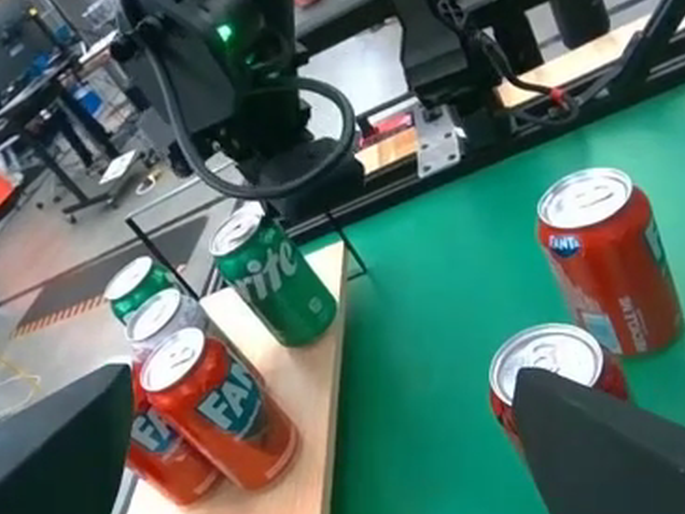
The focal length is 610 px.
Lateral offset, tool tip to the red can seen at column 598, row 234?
Right: 18.0 cm
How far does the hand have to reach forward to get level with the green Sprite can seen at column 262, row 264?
Around 37.1 cm
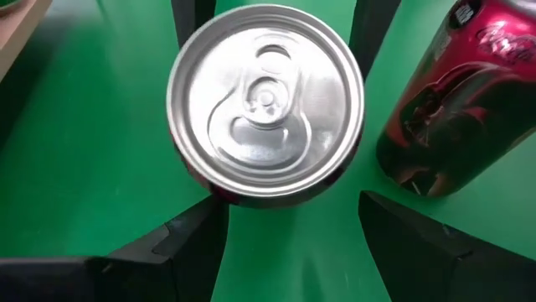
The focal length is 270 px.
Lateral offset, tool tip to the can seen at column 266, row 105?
Left: 1.1 cm
